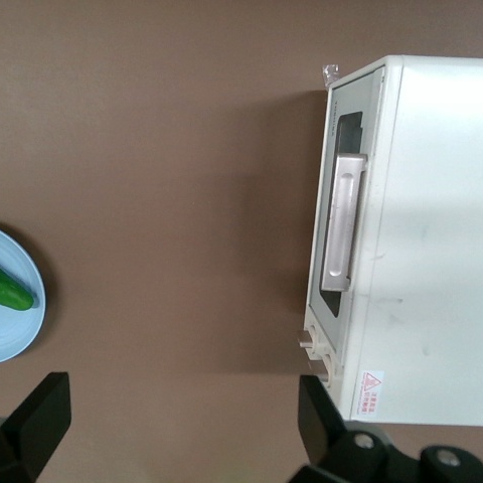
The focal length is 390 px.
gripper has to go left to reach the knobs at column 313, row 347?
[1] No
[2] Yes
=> 1
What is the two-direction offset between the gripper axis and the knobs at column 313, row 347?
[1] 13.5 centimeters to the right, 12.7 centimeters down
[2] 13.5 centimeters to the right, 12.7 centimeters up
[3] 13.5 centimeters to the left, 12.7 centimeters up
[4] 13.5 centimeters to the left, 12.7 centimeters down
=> 1
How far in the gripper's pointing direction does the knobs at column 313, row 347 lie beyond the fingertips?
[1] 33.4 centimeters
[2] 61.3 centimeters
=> 1
